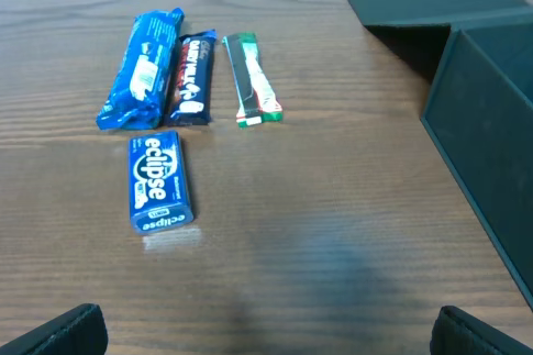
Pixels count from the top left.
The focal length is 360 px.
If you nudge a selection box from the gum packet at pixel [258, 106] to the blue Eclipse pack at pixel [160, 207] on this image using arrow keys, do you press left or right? left
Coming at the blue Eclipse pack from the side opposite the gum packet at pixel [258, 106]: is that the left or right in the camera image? left
